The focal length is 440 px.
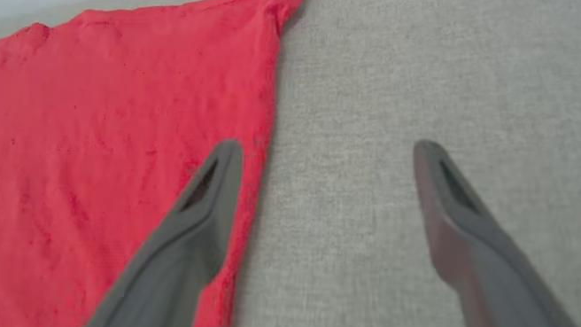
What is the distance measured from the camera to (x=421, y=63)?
237 mm

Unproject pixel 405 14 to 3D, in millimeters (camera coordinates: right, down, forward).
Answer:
(73, -95, 263)

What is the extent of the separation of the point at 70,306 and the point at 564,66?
277mm

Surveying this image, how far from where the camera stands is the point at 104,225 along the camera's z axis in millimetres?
241

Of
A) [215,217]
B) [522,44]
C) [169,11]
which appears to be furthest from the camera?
[169,11]

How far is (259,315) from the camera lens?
0.19 meters

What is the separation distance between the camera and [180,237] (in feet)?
0.27

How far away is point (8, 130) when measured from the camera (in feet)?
1.03

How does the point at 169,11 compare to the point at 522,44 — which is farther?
the point at 169,11

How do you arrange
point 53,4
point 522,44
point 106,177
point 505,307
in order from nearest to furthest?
point 505,307 → point 522,44 → point 106,177 → point 53,4

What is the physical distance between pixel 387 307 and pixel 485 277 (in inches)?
4.47

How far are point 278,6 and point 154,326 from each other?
0.833ft

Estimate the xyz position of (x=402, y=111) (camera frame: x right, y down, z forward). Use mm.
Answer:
(59, -28, 223)

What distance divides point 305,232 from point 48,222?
5.99 inches

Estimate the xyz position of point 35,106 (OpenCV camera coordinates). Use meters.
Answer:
(-0.185, -0.042, 0.321)

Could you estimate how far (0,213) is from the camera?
0.888 feet

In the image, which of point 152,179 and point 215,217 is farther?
point 152,179

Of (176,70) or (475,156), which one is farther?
(176,70)

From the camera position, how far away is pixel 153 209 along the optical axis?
9.24 inches

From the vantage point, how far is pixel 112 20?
0.36 m

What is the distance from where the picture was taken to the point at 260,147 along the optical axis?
0.762ft

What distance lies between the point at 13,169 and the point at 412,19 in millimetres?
272

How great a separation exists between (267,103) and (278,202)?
64 mm
